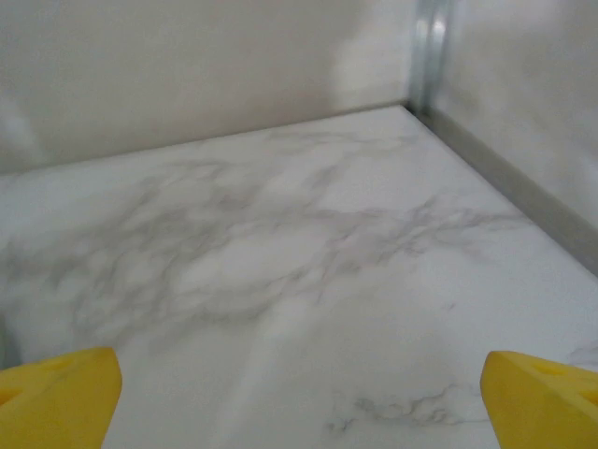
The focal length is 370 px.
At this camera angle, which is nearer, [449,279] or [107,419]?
[107,419]

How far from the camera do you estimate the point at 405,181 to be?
0.342 m

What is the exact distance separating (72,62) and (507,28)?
43.7 centimetres

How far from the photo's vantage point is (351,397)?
0.653ft

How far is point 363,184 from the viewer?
1.120 feet

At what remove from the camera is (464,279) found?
252mm

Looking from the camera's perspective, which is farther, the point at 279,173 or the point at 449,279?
the point at 279,173

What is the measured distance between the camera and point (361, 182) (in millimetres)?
344

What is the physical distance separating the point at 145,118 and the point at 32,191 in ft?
0.476

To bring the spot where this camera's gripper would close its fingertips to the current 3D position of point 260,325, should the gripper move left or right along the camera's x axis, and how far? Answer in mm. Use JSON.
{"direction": "left", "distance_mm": 25}

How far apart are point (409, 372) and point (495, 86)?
0.317 meters

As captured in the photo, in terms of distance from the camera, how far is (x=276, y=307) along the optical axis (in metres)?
0.246

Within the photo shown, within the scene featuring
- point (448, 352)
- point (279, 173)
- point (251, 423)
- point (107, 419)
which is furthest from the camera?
point (279, 173)

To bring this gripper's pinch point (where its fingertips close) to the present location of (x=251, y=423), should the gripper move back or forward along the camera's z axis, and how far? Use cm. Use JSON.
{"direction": "forward", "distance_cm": 9.9}

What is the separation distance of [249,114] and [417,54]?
224 millimetres

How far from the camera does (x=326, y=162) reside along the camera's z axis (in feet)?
1.228

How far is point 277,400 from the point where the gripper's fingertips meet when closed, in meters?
0.123

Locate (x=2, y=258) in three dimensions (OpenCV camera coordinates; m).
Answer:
(-0.244, 0.026, 0.300)

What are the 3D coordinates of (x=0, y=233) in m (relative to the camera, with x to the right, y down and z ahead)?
(-0.266, 0.005, 0.325)

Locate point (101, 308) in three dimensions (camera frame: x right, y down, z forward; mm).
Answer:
(-138, 56, 255)

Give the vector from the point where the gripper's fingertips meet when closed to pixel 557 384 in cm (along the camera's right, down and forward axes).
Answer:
(5.0, -0.5, -2.2)

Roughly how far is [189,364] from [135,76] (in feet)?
1.089

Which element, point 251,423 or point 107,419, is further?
point 251,423

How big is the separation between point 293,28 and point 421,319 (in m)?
0.348

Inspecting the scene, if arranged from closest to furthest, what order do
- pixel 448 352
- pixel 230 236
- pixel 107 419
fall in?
pixel 107 419, pixel 448 352, pixel 230 236

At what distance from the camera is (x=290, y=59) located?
0.436 m

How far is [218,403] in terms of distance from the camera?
20.1 centimetres
